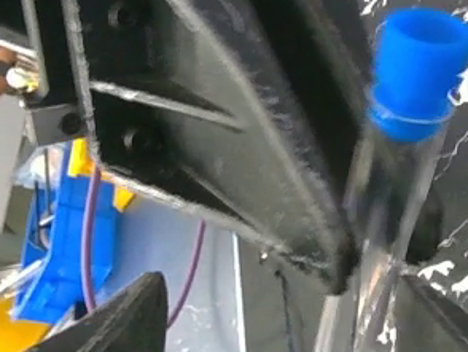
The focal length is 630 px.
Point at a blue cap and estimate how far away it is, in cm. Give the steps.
Pixel: (424, 50)
Edge pixels: (402, 140), (432, 9)
Apparent size = sqrt((432 - 402)^2 + (140 - 9)^2) = 134 px
Real size: about 1.9 cm
Depth = focal length * real size / apparent size = 630 * 1.9 / 134 = 8.9 cm
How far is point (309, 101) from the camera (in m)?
0.130
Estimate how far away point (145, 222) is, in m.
0.792
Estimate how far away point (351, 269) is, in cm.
10.9
